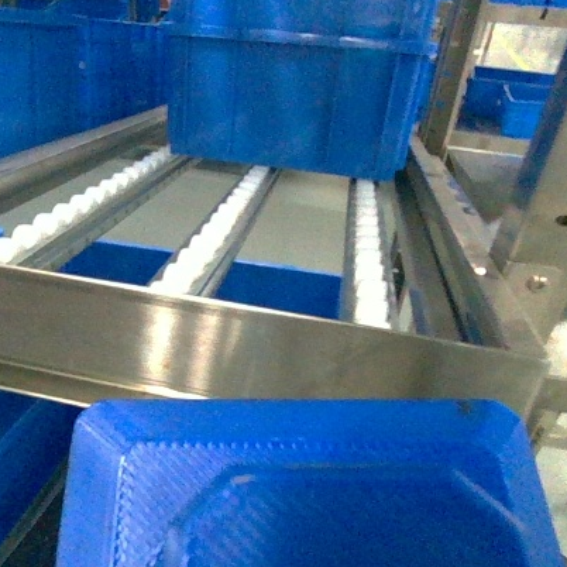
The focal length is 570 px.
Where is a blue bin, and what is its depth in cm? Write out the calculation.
Location: (295, 81)
Edges: (174, 74), (422, 74)
Size in the image = 422 - 174 = 248 px
Real size ~ 31.2 cm
Depth = focal length * real size / size in the image = 570 * 31.2 / 248 = 71.7 cm
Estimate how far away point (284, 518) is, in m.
0.066
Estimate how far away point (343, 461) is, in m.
0.070
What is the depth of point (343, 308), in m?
0.442
